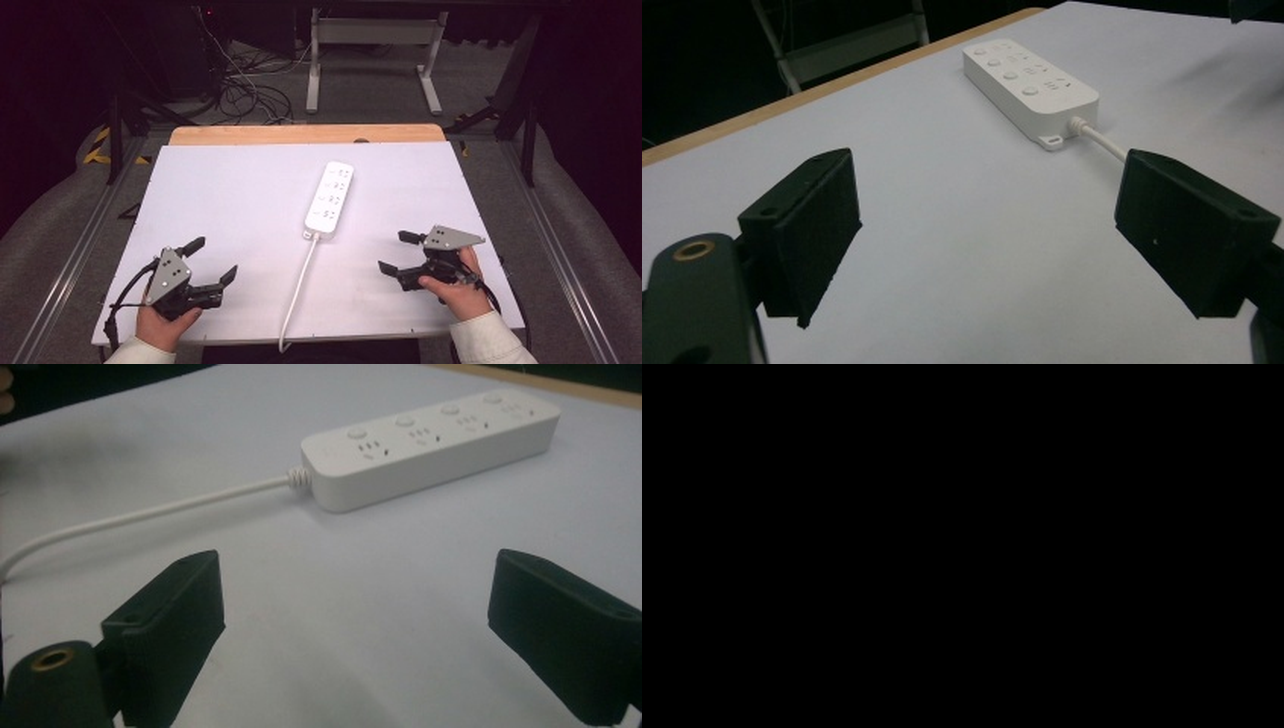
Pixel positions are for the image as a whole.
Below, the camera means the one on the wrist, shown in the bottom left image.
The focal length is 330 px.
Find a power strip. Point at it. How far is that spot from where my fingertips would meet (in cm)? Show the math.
Where the fingertips would meet: at (346, 564), depth ≈ 11.2 cm
Power strip: at (432, 438), depth ≈ 23.8 cm
Forward = object depth − fingertip depth = 23.8 − 11.2 = 12.6 cm
Right of the fingertips ≈ 7.2 cm
Down from the fingertips ≈ -8.4 cm
Total distance = √(forward² + right² + down²) = √(12.6² + 7.2² + (-8.4)²) = 16.8 cm
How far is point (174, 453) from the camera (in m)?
0.33
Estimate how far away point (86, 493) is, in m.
0.29
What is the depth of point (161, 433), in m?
0.37
